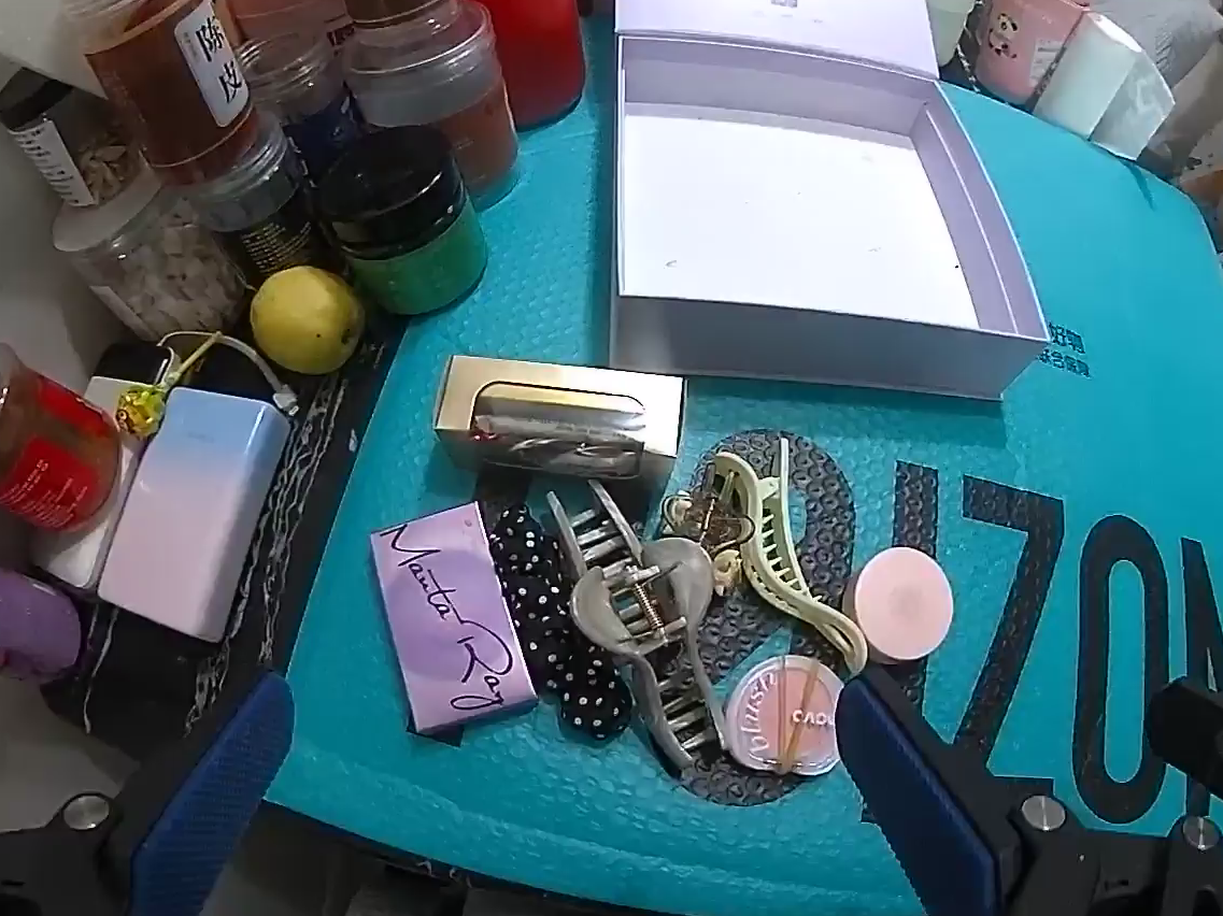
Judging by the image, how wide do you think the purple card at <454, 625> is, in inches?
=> 2.0 in
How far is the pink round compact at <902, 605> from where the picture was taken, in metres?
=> That's 0.256 m.
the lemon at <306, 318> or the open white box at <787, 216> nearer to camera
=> The lemon, by the look of it.
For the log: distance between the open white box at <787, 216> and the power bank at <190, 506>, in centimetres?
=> 36.6 cm
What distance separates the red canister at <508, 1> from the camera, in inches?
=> The red canister at <508, 1> sits about 12.0 in away.
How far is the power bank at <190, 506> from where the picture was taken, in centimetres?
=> Somewhere near 28.5 cm.
